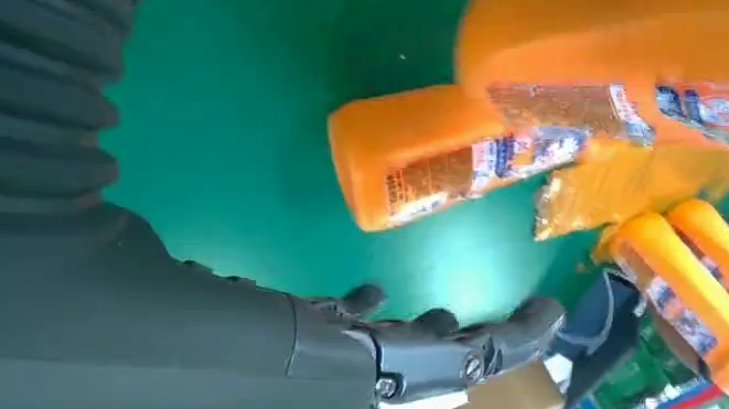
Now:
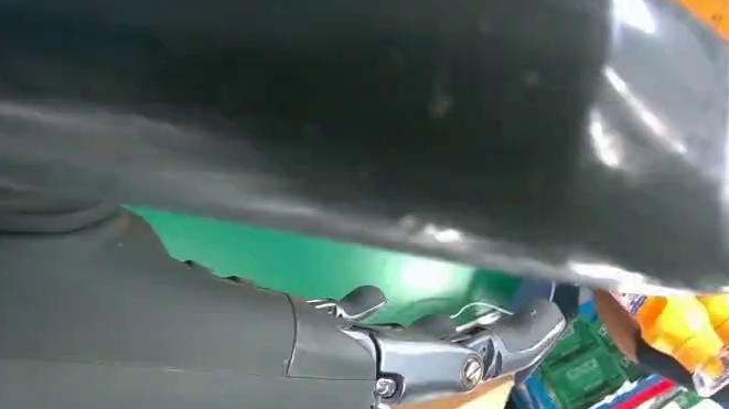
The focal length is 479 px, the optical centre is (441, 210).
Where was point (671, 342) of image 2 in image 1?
out of view
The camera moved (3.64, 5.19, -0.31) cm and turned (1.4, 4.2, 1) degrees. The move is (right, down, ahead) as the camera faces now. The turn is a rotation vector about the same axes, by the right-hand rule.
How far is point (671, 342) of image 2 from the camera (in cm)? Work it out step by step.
Match in image 1: out of view, so can't triangulate
Estimated depth ≈ 55.1 cm
